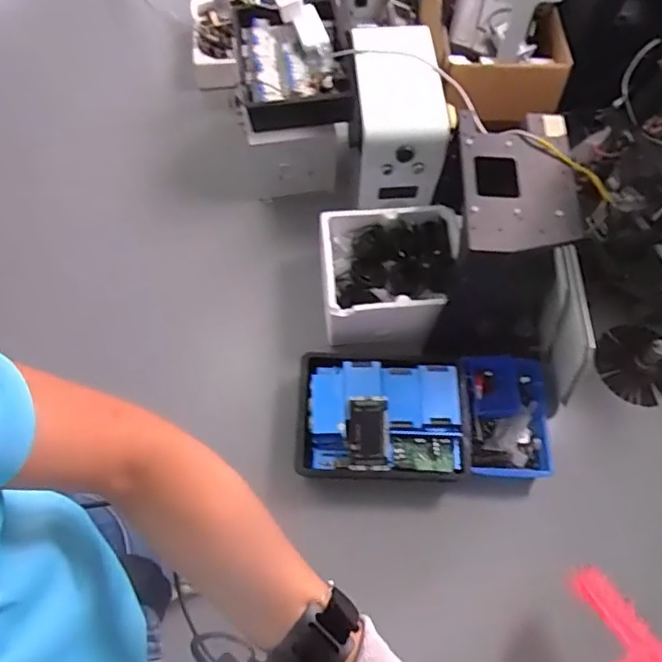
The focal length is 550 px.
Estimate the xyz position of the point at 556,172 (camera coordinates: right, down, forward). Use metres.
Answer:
(0.451, -0.318, 1.091)

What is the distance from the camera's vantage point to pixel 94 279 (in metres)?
1.759

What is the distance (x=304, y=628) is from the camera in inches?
12.96

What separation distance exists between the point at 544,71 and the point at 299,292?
3.026ft

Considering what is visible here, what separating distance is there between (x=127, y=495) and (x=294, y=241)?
1.365 metres

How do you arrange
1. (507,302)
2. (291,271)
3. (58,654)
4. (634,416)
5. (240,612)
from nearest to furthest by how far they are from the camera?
(58,654) < (240,612) < (507,302) < (634,416) < (291,271)

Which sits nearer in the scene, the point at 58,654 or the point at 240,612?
the point at 58,654

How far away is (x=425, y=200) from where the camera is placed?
145.1cm

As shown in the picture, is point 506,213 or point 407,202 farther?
point 407,202

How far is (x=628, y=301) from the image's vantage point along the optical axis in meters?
1.438

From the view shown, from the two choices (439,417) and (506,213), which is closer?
(506,213)

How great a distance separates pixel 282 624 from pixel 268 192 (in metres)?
1.425

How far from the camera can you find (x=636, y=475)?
150.3 centimetres

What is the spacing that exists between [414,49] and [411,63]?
10.9 cm

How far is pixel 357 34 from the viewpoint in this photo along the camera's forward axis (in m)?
1.459

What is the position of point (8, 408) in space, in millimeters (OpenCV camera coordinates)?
(-161, 39, 272)

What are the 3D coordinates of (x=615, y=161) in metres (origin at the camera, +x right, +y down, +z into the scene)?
(0.726, -0.433, 1.390)

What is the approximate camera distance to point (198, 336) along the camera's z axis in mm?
1789

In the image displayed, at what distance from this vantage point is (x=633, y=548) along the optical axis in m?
1.565

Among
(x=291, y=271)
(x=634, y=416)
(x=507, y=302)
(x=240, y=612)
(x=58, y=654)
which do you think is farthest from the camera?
(x=291, y=271)

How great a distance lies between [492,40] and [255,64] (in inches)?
26.82

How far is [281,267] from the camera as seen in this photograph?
1686mm

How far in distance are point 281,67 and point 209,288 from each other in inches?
26.66
